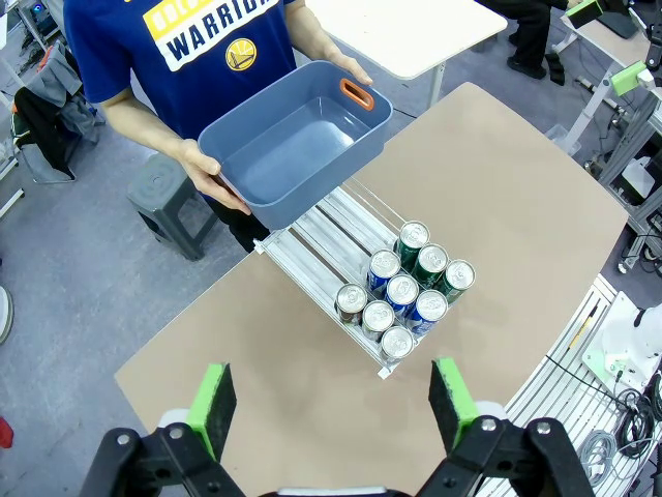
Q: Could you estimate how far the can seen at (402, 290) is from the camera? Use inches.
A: Roughly 23 in.
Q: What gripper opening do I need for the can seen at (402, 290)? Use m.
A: Just about 0.05 m.
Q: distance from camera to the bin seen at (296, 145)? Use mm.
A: That's 642 mm.
